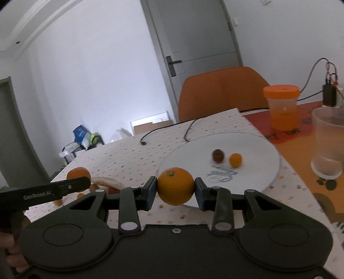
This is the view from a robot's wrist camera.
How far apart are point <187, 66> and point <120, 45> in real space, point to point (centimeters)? 80.3 centimeters
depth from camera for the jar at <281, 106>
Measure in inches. 12.7 inches
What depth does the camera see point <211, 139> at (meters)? 0.341 meters
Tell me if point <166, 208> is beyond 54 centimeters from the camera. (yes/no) no
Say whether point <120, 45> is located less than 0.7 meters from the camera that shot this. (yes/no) no
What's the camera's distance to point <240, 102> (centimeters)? 72.0 centimeters
